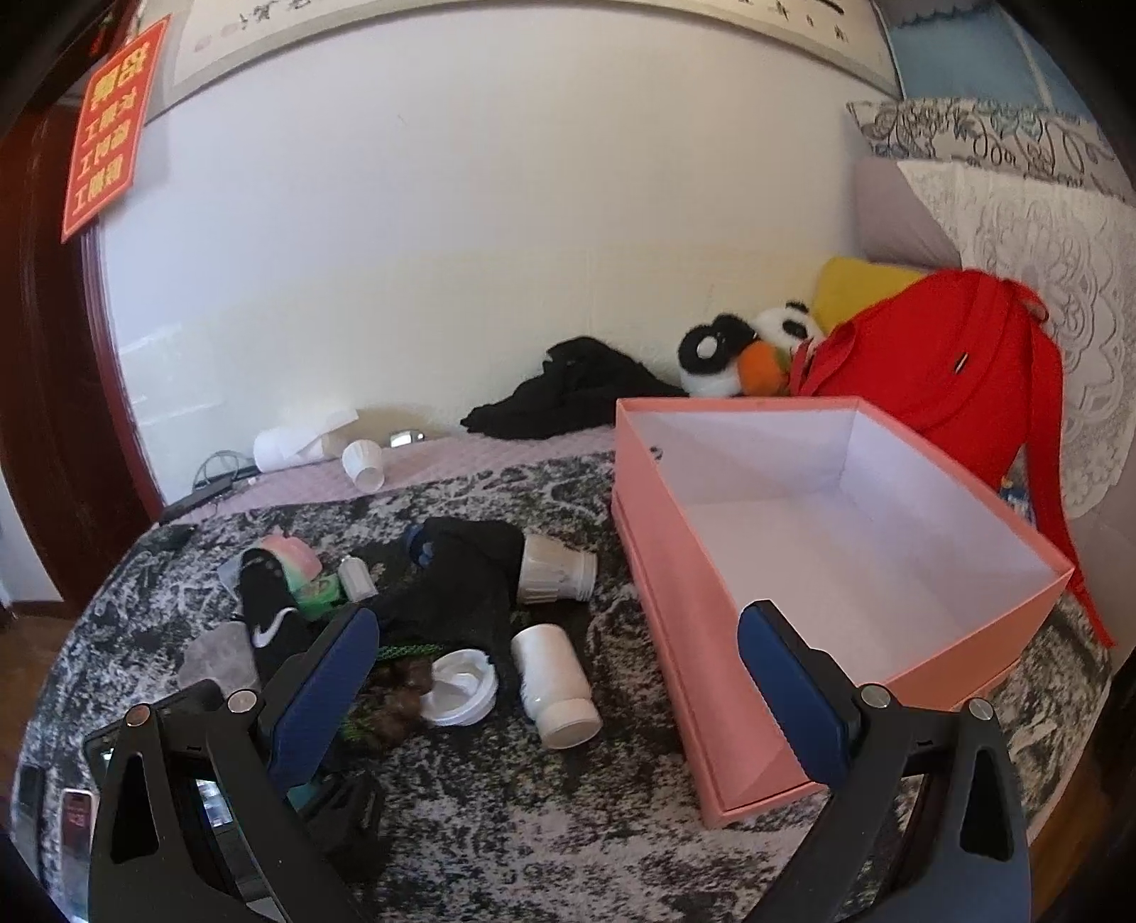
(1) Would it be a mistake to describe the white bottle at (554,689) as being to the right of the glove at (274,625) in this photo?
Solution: no
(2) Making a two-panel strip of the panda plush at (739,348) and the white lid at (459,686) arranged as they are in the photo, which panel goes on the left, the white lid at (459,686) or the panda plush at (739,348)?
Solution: the white lid
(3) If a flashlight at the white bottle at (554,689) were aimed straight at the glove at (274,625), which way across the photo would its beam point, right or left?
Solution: left
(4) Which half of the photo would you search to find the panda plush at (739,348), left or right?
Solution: right
